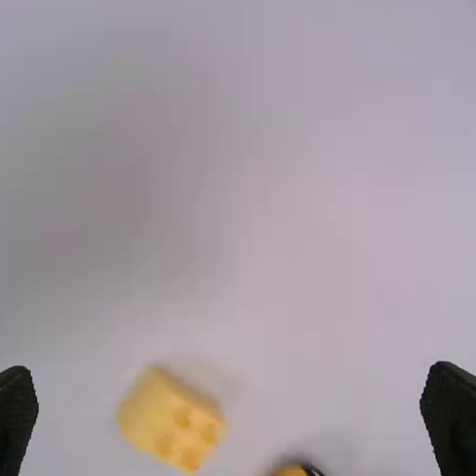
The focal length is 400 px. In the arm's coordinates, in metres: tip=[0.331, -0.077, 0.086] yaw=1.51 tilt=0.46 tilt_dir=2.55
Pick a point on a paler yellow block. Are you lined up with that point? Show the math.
Paler yellow block: at (169, 419)
Where the gripper would land: (174, 293)
Error right in the picture ~ -0.005 m
Error up in the picture ~ -0.059 m
Picture right, in the arm's axes = (cos(yaw), sin(yaw)) = (cos(1.51), sin(1.51)) = (0.061, 0.998)
Picture up, in the arm's axes = (-sin(yaw), cos(yaw)) = (-0.998, 0.061)
Move = error right * picture right + error up * picture up = -0.005 * (0.061, 0.998) + (-0.059) * (-0.998, 0.061) = (0.059, -0.009) m
Target = tip + move = (0.331, -0.077) + (0.059, -0.009) = (0.390, -0.086) m
Length of the move = sqrt(0.059**2 + (-0.009)**2) = 0.060 m
Lined up (within 0.02 m)? 0.060 >= 0.02, so no
